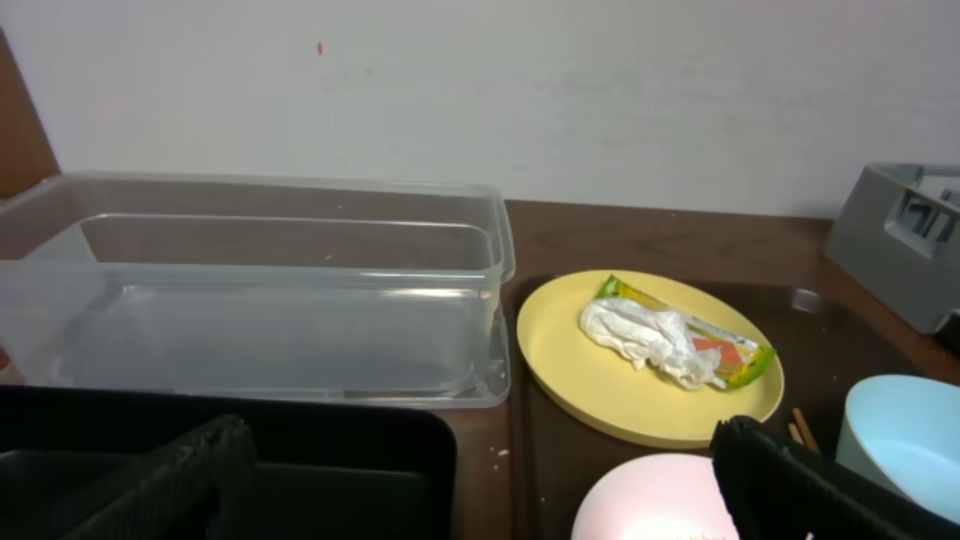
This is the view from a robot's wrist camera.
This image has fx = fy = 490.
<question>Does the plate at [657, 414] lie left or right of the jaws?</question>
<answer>My answer: right.</answer>
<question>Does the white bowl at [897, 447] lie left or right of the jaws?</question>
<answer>My answer: right.</answer>
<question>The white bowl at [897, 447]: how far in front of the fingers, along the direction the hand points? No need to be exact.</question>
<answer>Still 149 millimeters.</answer>
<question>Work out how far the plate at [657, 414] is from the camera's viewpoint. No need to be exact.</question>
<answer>Its depth is about 317 millimeters.</answer>
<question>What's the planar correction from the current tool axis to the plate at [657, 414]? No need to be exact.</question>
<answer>You'd move 114 millimeters to the right and 151 millimeters down.</answer>
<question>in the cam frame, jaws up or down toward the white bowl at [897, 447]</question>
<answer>Down, in the camera frame.</answer>
